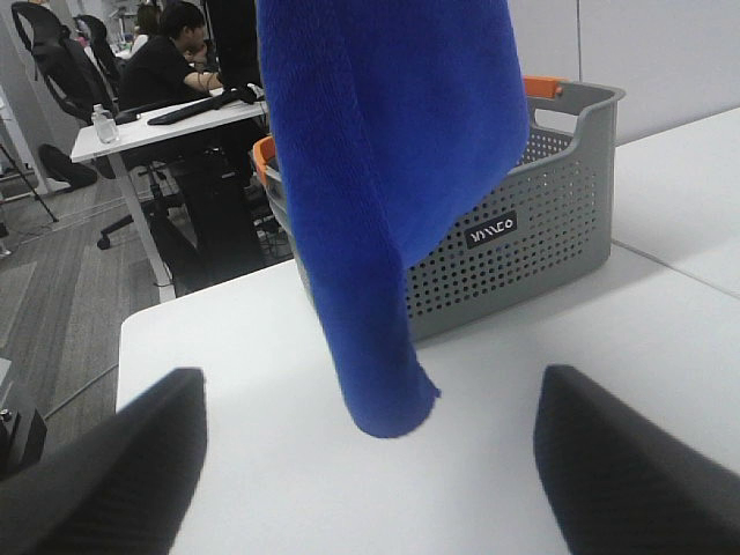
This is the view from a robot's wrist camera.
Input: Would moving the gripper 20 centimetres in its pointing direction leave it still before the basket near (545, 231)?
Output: Yes.
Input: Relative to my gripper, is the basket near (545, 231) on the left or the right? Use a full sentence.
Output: In this image, the basket near (545, 231) sits on the gripper's right.
